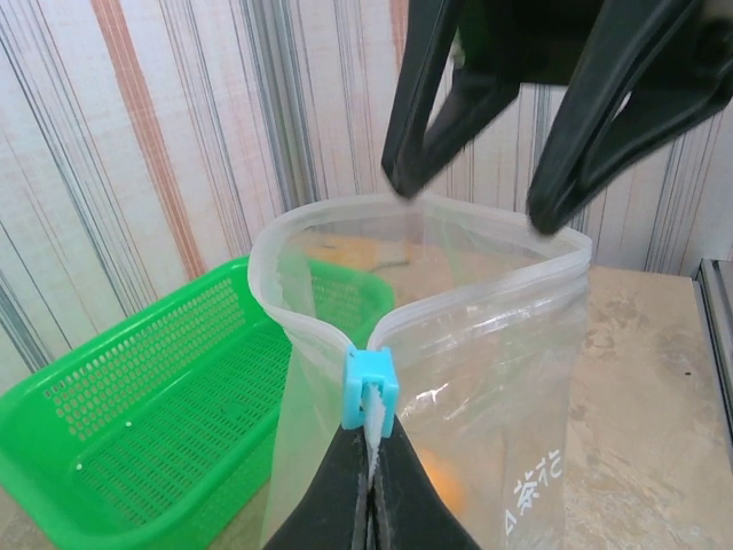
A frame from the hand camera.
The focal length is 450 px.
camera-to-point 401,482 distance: 2.5 inches
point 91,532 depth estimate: 12.1 inches
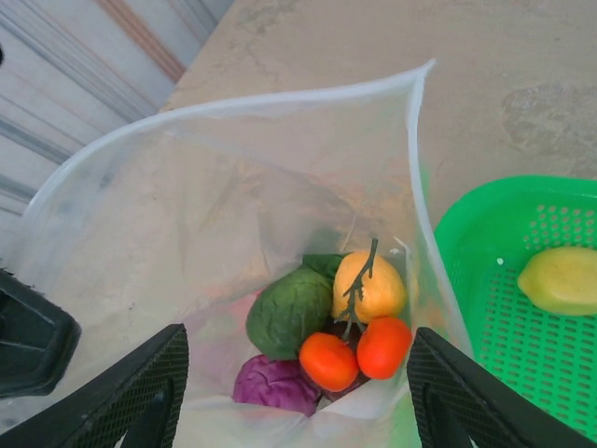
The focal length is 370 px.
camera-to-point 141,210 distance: 20.4 inches
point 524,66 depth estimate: 15.3 inches
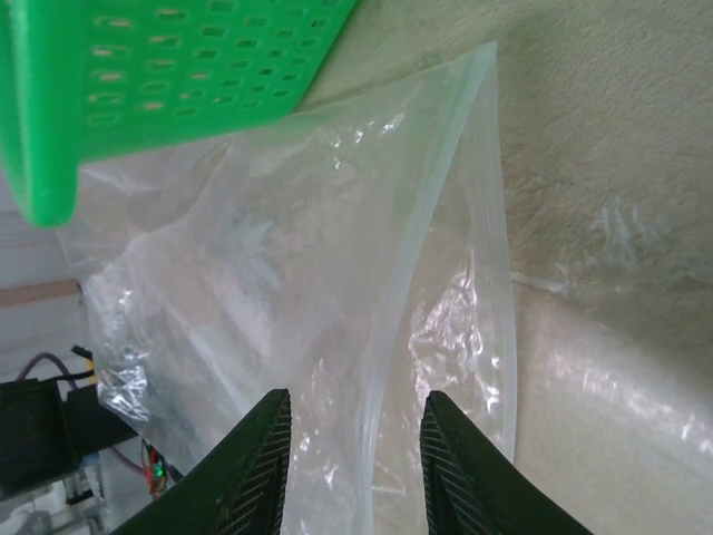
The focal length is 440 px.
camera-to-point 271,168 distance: 8.1 inches
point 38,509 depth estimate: 33.4 inches
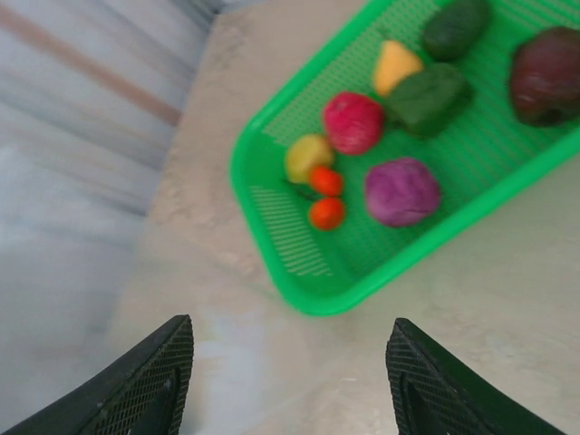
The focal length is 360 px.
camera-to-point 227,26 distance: 28.5 inches
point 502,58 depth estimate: 14.9 inches
